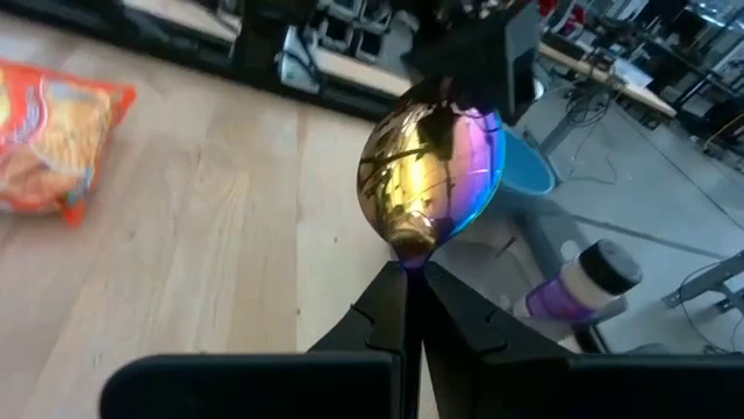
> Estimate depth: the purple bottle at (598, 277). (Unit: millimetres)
Approximately 306 millimetres
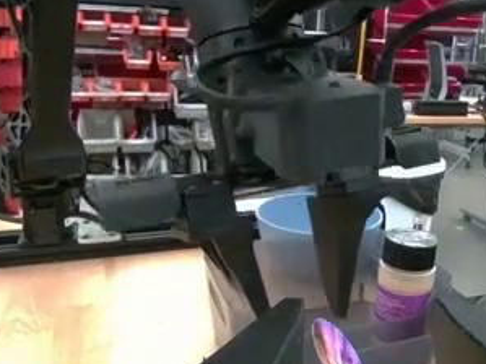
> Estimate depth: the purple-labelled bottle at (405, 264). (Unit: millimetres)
Approximately 420 millimetres
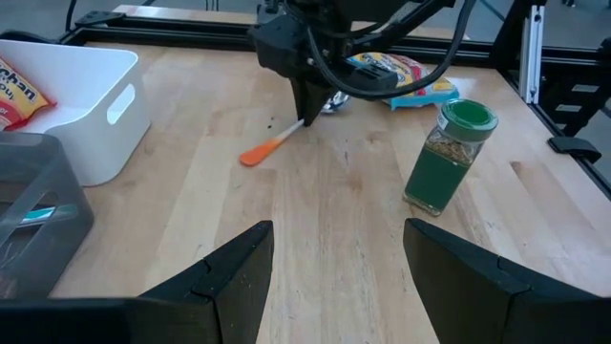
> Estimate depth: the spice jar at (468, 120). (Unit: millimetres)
Approximately 248 millimetres
